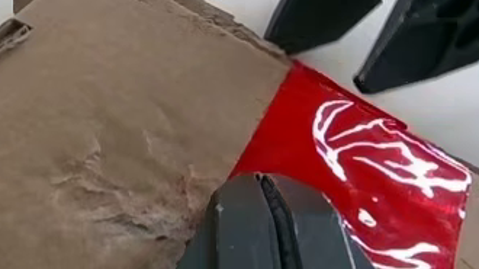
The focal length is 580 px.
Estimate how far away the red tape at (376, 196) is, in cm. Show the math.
Physical span ~ 4.9 cm
Opposite edges: (270, 104), (453, 263)
Span in the image = sqrt((453 - 270)**2 + (263 - 104)**2) = 242 px
Depth = focal length * physical span / span in the image = 580 * 4.9 / 242 = 11.7 cm
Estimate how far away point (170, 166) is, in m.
0.107
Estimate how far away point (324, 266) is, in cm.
6.6
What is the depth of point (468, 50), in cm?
14.8
